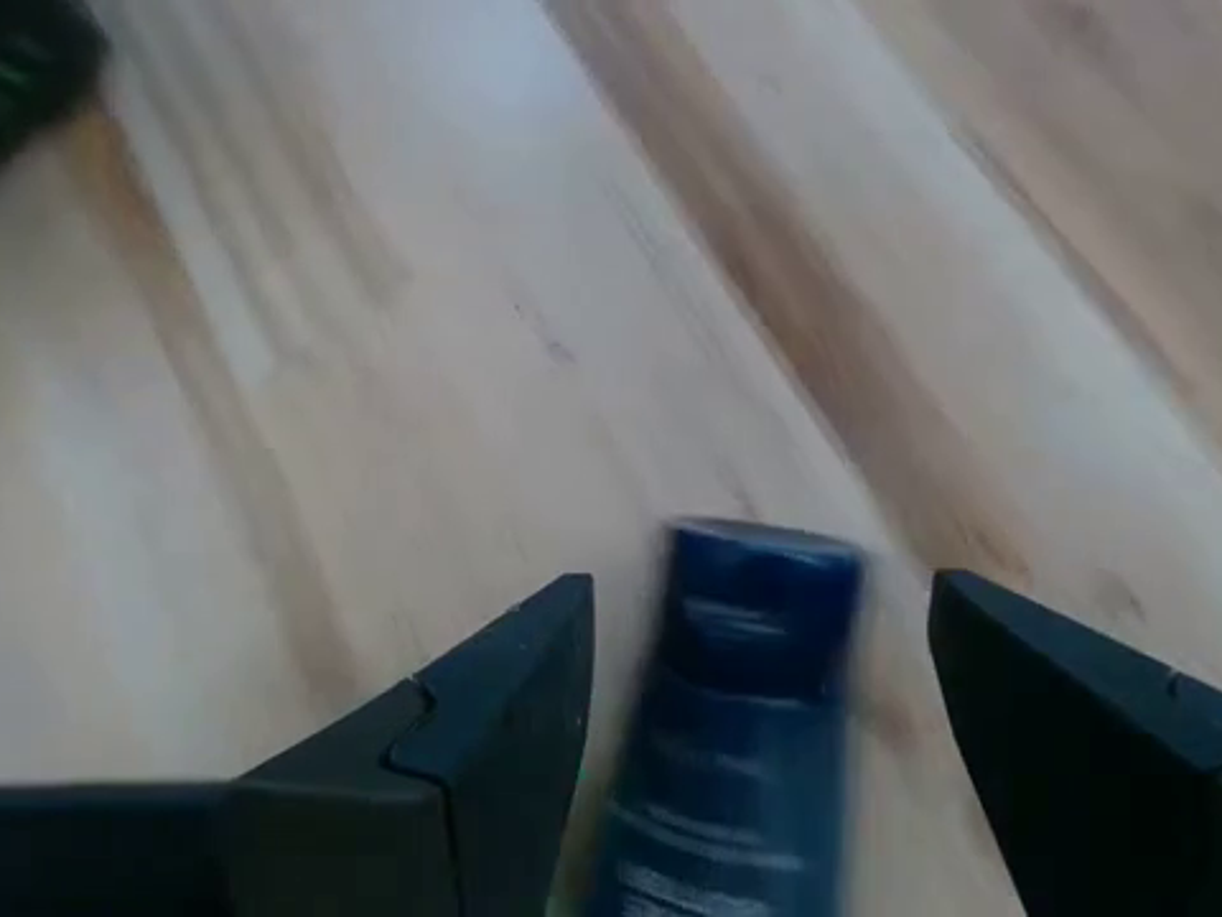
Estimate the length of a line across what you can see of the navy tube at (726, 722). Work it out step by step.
Physical size ≈ 3.0 cm
Edges: (633, 716), (844, 730)
Size in pixels = √((844 - 633)² + (730 - 716)²) = 211 px
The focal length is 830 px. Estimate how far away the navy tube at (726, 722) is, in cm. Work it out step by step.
Depth = focal length × physical size / size in pixels = 830 × 3.0 / 211 = 11.8 cm
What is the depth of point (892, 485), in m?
0.127
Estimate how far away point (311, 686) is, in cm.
14.4
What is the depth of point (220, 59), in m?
0.172
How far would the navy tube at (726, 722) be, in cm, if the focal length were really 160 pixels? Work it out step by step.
Depth = focal length × physical size / size in pixels = 160 × 3.0 / 211 = 2.3 cm
